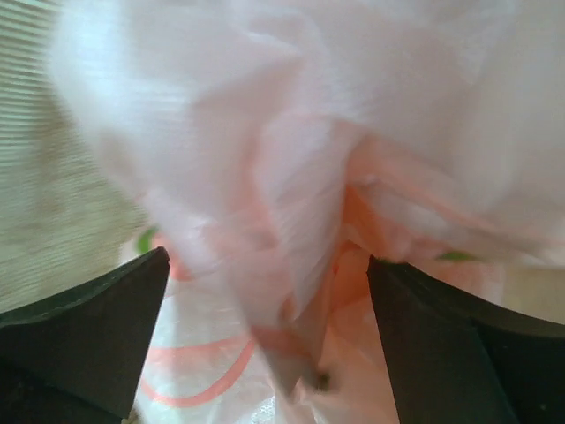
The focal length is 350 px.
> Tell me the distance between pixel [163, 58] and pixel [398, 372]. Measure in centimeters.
About 15.2 centimeters
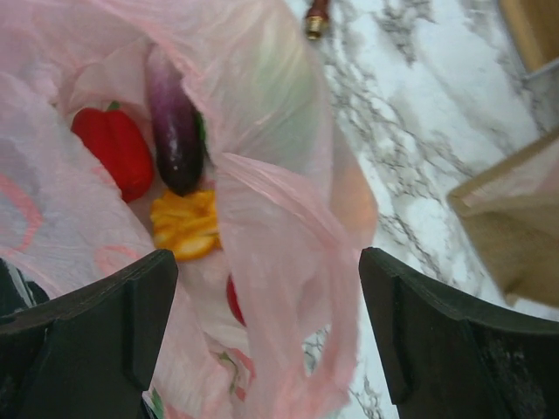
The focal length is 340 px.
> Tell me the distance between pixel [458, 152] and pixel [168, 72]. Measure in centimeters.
About 31.4 centimeters
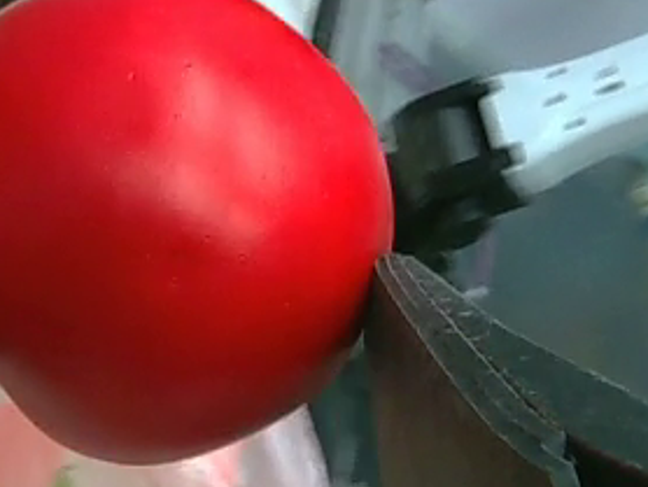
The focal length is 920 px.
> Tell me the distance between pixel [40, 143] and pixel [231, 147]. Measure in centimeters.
About 2.5 centimeters
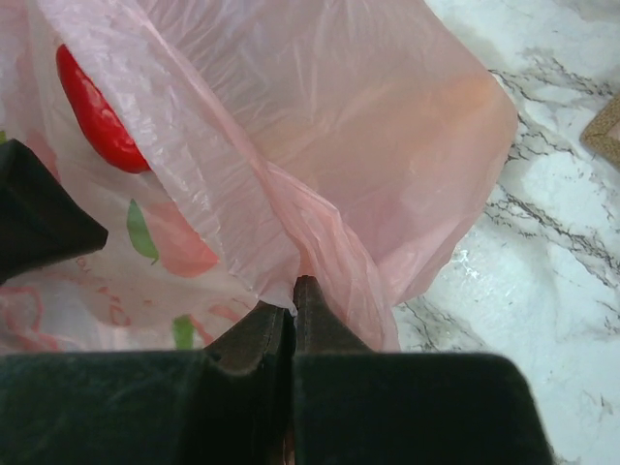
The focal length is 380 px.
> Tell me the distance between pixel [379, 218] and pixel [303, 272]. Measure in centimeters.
About 12.4 centimeters
